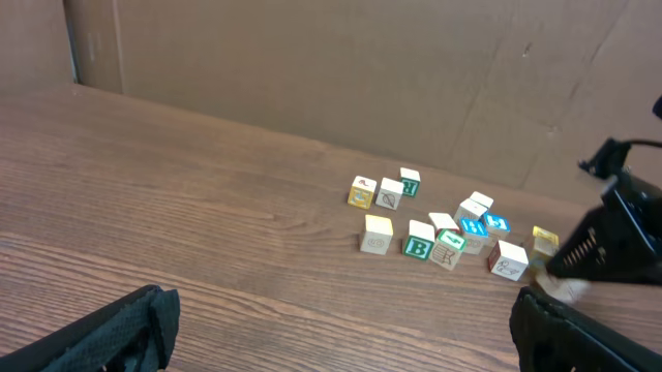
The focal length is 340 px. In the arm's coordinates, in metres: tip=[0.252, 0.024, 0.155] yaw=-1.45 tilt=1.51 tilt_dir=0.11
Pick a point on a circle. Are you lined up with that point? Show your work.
Circle: at (544, 241)
Spot straight below the gripper: below the image
Error right in the image ≈ 0.300 m
Error up in the image ≈ 0.267 m
Image right, in the arm's axes = (cos(yaw), sin(yaw)) = (cos(-1.45), sin(-1.45)) = (0.121, -0.993)
Image up, in the arm's axes = (-sin(yaw), cos(yaw)) = (0.993, 0.121)
Move = error right * image right + error up * image up = 0.300 * (0.121, -0.993) + 0.267 * (0.993, 0.121) = (0.301, -0.266) m
Target = tip + move = (0.252, 0.024) + (0.301, -0.266) = (0.553, -0.242) m
Distance to move = sqrt(0.301^2 + (-0.266)^2) = 0.402 m
Lined up (within 0.02 m)? 0.402 >= 0.02, so no
